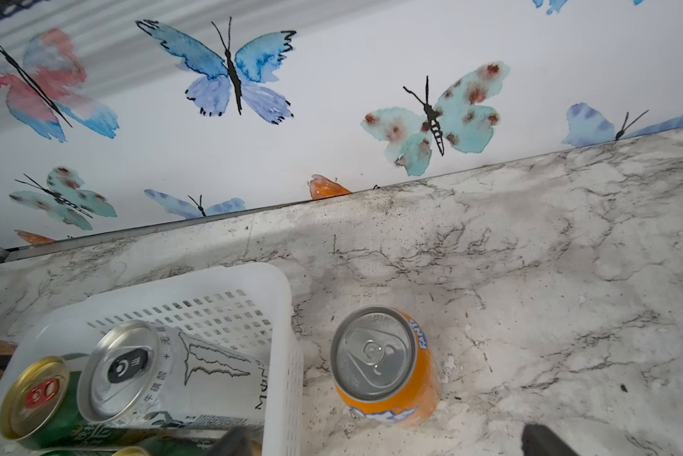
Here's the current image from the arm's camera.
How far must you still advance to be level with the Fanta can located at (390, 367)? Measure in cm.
Approximately 7.5 centimeters
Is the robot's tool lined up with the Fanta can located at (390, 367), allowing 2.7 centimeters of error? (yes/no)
No
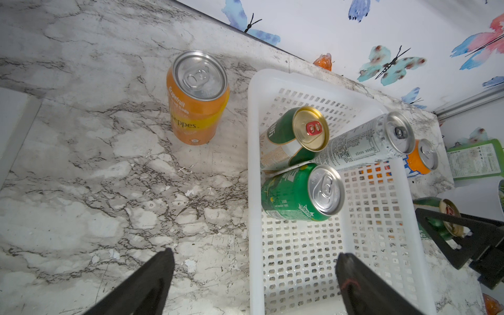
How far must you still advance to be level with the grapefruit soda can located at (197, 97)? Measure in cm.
Approximately 11.7 centimeters
